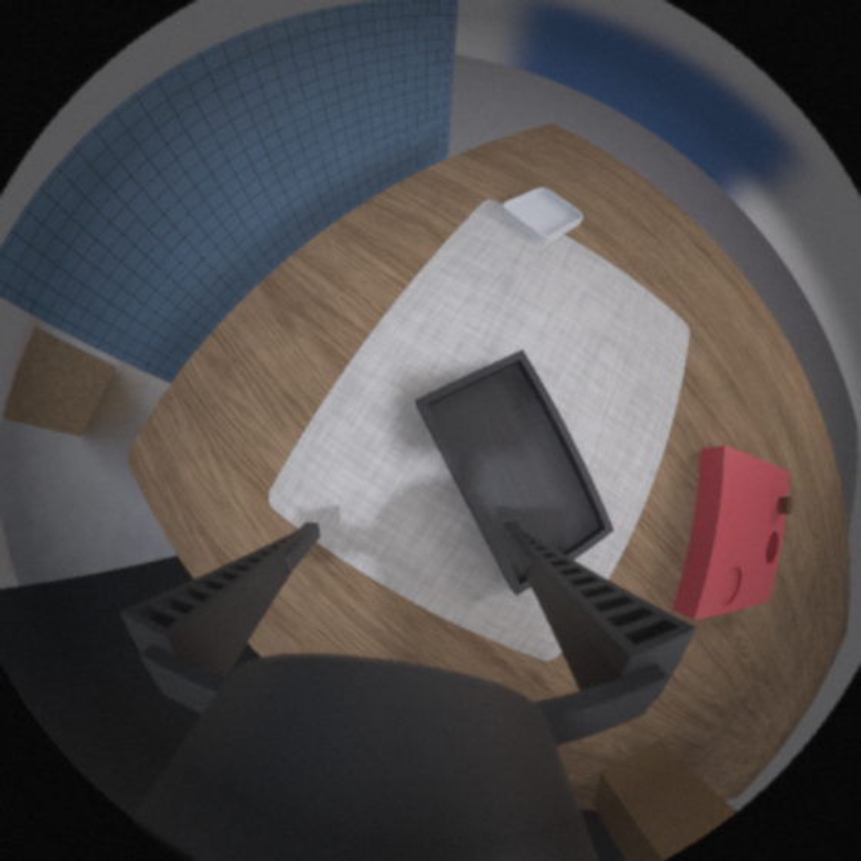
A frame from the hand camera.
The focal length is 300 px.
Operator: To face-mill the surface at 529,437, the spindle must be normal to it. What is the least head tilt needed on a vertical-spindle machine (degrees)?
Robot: Approximately 0°
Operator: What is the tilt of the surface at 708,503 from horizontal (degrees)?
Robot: Approximately 90°
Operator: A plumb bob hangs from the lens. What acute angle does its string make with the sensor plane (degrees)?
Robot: Approximately 80°
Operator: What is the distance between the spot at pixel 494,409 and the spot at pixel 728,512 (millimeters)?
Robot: Approximately 233 millimetres
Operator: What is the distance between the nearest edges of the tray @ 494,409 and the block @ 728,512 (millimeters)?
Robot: Approximately 109 millimetres
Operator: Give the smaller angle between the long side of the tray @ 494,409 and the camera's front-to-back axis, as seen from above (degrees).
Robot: Approximately 31°
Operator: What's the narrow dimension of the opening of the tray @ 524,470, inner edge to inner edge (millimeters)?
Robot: Approximately 72 millimetres
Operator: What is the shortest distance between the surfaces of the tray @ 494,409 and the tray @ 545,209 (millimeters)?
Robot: Approximately 131 millimetres
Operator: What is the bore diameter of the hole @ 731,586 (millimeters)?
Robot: Approximately 40 millimetres
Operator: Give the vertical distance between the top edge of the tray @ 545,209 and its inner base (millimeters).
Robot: Approximately 8 millimetres
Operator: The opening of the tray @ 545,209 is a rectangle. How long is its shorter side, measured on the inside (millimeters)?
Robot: Approximately 55 millimetres
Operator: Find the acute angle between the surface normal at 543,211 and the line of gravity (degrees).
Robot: Approximately 0°
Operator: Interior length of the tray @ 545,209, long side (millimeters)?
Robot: Approximately 73 millimetres
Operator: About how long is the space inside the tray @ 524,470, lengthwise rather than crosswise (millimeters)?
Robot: Approximately 134 millimetres
